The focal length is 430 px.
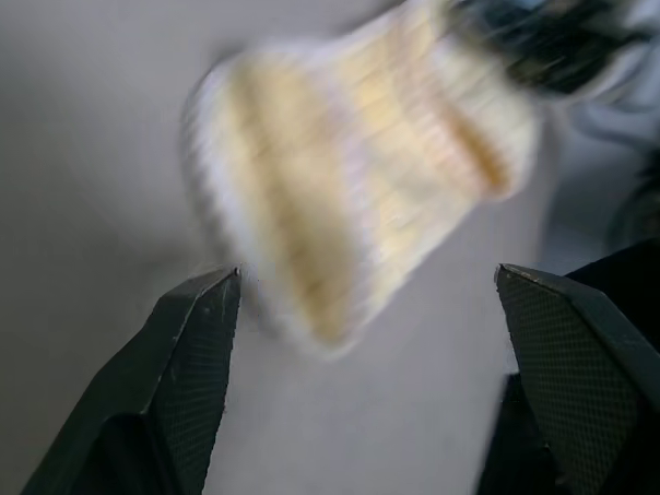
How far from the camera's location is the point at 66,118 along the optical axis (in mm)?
118

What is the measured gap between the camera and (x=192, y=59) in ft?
0.500

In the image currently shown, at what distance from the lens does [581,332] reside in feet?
0.229

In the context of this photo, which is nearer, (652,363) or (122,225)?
(652,363)

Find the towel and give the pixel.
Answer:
(350, 190)

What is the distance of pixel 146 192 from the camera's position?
128 millimetres

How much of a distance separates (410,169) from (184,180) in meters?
0.109

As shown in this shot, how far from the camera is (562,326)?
0.075 metres

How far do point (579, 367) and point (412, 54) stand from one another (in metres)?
0.199

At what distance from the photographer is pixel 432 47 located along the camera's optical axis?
23.6 centimetres

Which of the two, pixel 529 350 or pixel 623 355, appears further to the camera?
pixel 529 350

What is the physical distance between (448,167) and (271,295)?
13.4 cm

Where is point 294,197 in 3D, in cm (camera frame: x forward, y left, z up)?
(14.8, 1.2, 1.7)

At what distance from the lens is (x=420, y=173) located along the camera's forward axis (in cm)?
21.0

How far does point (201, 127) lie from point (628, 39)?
0.799ft

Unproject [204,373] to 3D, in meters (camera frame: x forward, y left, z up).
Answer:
(0.075, 0.022, -0.022)

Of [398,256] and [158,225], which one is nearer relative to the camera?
[158,225]

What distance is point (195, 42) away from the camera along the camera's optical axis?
0.155m
